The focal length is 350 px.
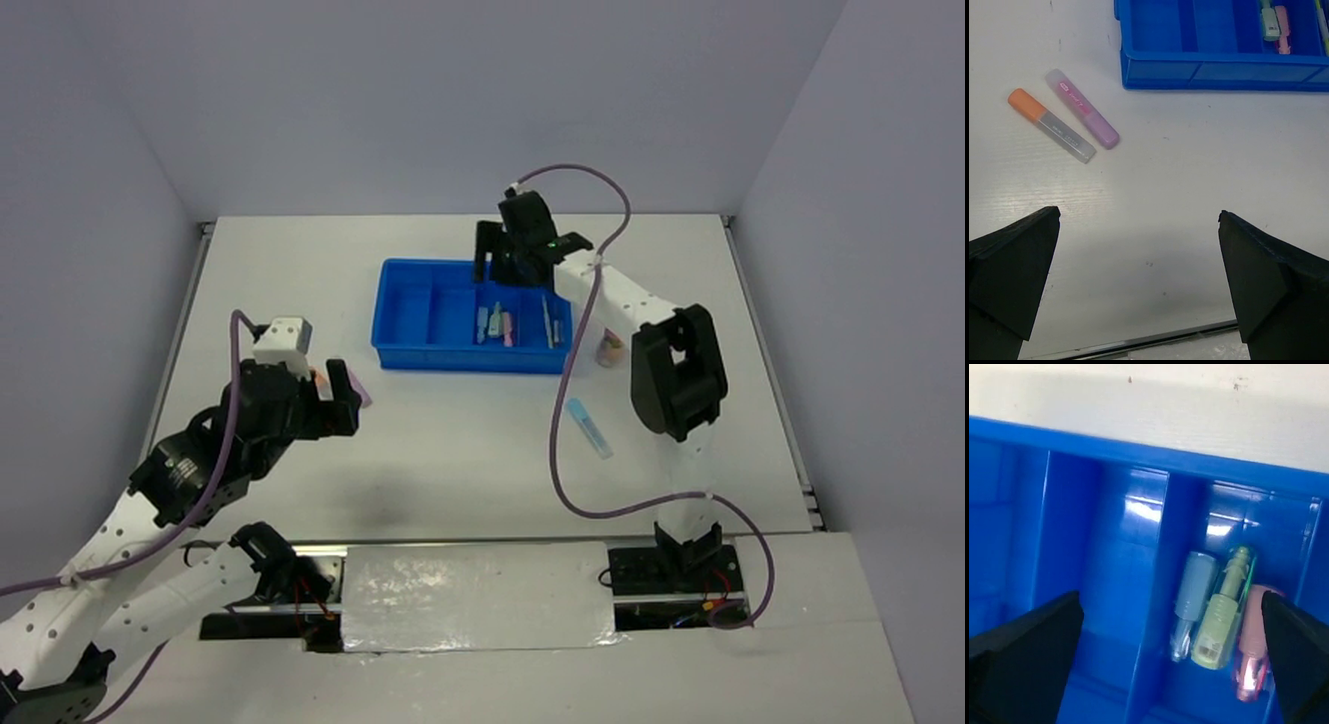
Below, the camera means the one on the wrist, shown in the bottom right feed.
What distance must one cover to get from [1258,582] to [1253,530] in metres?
0.036

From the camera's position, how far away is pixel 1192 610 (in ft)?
0.792

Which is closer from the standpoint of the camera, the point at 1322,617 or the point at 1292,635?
the point at 1292,635

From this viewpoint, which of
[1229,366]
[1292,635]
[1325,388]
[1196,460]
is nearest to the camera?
[1292,635]

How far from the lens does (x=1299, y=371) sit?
21.9cm

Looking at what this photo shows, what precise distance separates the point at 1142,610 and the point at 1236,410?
0.533ft

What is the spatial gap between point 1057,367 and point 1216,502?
0.561 feet

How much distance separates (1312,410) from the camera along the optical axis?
218 millimetres

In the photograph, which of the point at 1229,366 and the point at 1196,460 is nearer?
the point at 1196,460

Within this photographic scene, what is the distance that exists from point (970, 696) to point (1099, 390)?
9.89 inches

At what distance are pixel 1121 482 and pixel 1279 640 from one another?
187mm

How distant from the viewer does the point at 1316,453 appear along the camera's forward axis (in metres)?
0.219

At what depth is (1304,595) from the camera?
226 mm

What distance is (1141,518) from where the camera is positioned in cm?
26.9

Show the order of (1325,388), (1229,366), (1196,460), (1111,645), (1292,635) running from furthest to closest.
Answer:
(1111,645)
(1229,366)
(1325,388)
(1196,460)
(1292,635)

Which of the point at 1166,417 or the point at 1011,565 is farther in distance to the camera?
the point at 1011,565

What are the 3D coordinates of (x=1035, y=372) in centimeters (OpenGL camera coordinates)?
(-9.3, 14.1, -30.0)

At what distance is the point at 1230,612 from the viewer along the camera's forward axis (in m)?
0.231

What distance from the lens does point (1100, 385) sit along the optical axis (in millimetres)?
277

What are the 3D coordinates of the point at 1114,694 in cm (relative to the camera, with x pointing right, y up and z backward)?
(-2.7, -12.1, -28.1)

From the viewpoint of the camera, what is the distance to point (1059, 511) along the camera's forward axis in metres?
0.248

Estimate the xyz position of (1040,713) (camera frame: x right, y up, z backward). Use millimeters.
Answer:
(-34, -53, -111)

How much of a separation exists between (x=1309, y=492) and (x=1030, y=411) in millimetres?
246
